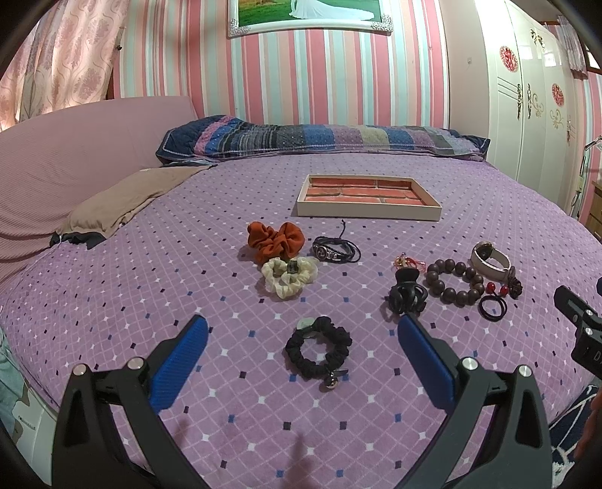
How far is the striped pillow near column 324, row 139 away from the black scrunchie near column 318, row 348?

In the real scene, the striped pillow near column 324, row 139 and the black scrunchie near column 318, row 348 are separated by 121.6 cm, point to point.

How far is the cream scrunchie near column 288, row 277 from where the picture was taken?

The cream scrunchie near column 288, row 277 sits 30.2 cm from the camera.

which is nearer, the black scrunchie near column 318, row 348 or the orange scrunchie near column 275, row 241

In this photo, of the black scrunchie near column 318, row 348 and the orange scrunchie near column 275, row 241, the one closer to the camera is the black scrunchie.

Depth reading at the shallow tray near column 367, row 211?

The shallow tray near column 367, row 211 is at a depth of 48.3 cm.

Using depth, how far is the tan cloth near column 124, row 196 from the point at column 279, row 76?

The tan cloth near column 124, row 196 and the point at column 279, row 76 sit about 154.6 cm from each other.

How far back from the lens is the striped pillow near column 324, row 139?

In this image, the depth of the striped pillow near column 324, row 139 is roughly 120.9 cm.

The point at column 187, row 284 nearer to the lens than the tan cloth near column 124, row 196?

yes

